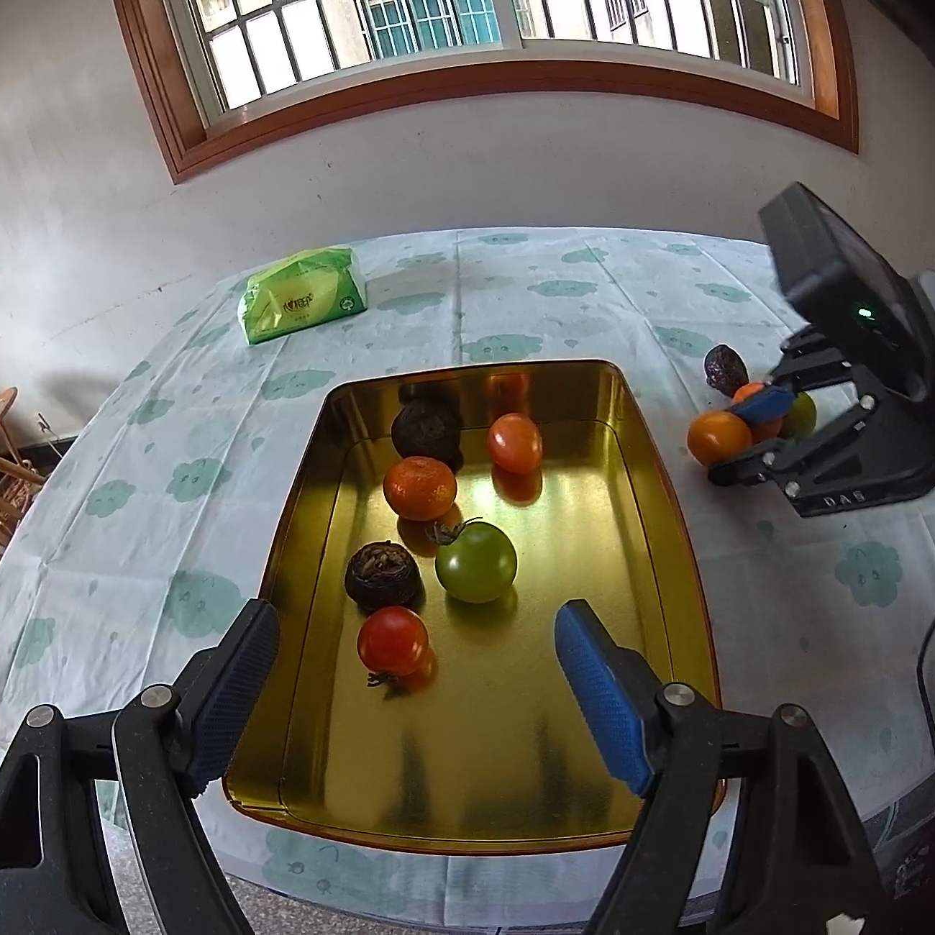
If I push the green tissue pack at [313, 287] from its left side, will it move away from the centre or toward the centre of the photo?
Options: toward the centre | away from the centre
Answer: toward the centre
Camera's view: is rightward or leftward the way to push the green tissue pack at [313, 287] so it ends up touching the red tomato at [513, 436]?
Options: rightward | leftward
Answer: rightward
Would you advise leaving a bigger empty area for the red tomato at [513, 436] than for the green tissue pack at [313, 287] on a desk?
Options: no | yes
Answer: no
